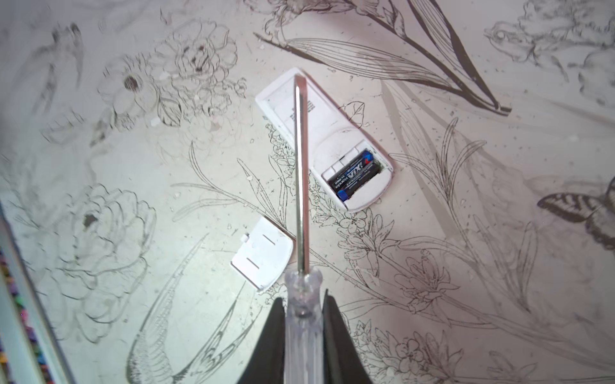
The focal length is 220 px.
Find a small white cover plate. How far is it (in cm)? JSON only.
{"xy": [263, 254], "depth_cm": 19.0}
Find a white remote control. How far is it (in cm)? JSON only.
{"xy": [325, 122], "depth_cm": 19.9}
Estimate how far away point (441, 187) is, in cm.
18.8
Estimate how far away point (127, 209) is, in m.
0.218
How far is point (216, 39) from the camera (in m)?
0.260
